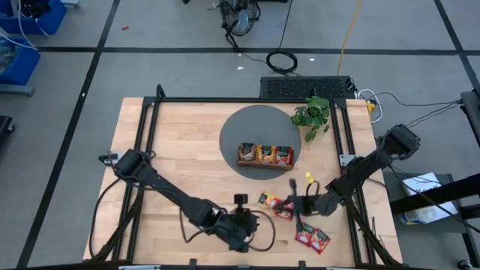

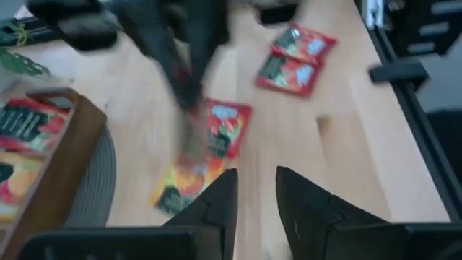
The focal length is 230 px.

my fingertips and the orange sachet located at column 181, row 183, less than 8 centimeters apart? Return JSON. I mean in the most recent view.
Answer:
{"result": false}
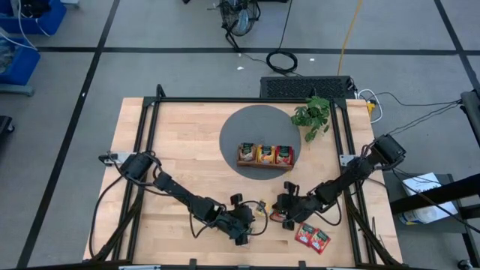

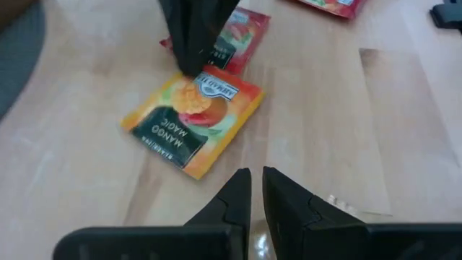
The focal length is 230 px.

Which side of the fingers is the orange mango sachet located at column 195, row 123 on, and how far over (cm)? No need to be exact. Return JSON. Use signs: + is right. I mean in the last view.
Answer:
{"right_cm": -3}
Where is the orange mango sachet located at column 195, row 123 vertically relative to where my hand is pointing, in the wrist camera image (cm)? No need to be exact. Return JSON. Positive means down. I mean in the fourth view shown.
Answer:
{"down_cm": -1}
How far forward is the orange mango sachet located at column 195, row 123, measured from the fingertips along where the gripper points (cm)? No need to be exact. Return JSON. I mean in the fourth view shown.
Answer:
{"result_cm": 4}
